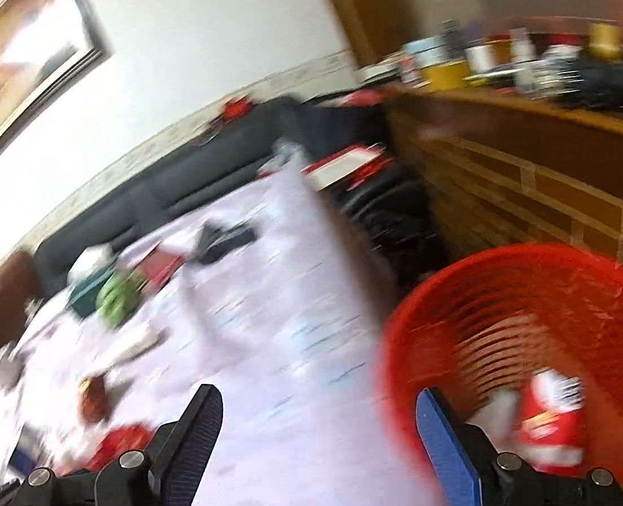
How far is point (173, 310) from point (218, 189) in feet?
3.928

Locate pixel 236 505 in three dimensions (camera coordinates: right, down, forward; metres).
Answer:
(-0.055, 0.176, 0.192)

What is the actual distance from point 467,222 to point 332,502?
2.570ft

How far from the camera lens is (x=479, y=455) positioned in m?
0.068

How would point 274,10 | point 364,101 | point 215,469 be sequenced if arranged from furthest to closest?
point 274,10, point 364,101, point 215,469

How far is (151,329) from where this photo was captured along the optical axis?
1.330 ft

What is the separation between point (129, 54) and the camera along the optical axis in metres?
1.432

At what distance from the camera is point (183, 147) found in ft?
5.270

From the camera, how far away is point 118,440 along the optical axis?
0.808 ft

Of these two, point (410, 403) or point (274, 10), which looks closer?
point (410, 403)

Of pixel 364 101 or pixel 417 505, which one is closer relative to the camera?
pixel 417 505

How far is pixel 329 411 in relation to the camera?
23.4 cm

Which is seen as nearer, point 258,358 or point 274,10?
point 258,358

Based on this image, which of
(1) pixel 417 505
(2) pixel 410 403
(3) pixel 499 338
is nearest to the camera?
(1) pixel 417 505

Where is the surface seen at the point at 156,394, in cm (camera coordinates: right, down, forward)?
(-17.0, 14.9, 32.7)

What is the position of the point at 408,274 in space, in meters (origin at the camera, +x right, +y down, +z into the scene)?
(0.298, 0.062, 1.042)

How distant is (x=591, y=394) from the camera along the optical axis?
0.689ft

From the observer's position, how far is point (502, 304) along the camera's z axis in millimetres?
262

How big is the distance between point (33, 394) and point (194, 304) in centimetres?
38.9

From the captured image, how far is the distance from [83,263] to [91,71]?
4.975ft

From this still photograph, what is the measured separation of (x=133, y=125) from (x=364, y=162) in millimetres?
1288

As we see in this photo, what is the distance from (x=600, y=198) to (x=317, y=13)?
1.662 metres

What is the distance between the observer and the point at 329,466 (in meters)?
0.197
